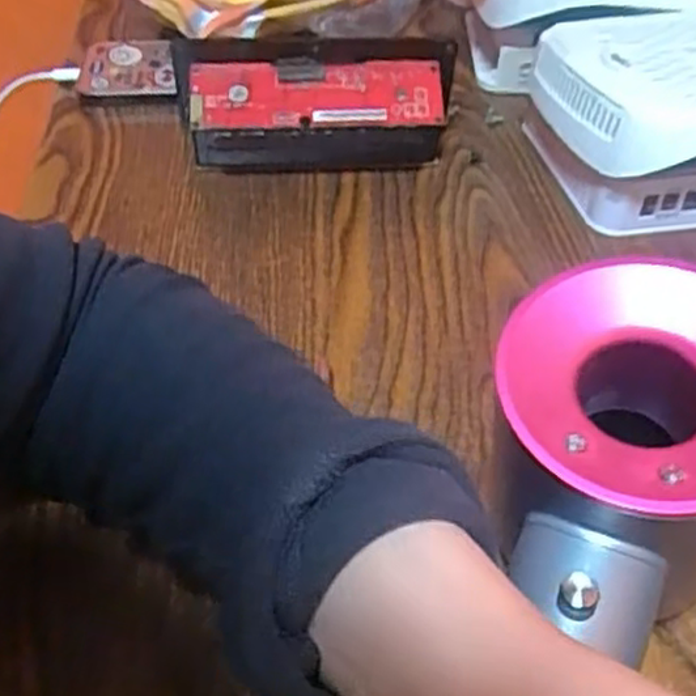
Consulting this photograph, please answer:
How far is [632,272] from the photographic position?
0.251 metres

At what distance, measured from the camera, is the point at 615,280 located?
25.1cm

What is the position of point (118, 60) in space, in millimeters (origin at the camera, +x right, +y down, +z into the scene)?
(-153, -191, 578)

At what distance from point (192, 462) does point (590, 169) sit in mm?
281

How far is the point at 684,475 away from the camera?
0.214 meters

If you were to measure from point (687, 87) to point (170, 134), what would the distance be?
295 mm

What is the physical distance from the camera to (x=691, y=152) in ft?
1.310

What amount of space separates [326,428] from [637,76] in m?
0.296

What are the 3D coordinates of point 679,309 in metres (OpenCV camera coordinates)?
(0.091, -0.011, 0.244)

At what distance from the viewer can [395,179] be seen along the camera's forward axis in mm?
491

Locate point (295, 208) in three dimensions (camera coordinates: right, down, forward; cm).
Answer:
(-2.9, -7.6, 47.2)

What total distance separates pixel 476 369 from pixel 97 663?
0.196 metres

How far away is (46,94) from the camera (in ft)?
1.885

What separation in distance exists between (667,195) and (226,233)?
0.221m

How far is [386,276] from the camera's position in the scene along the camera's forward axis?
42.8 cm

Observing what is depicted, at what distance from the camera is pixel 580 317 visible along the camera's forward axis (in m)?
0.245

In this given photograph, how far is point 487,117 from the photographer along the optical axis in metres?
0.541
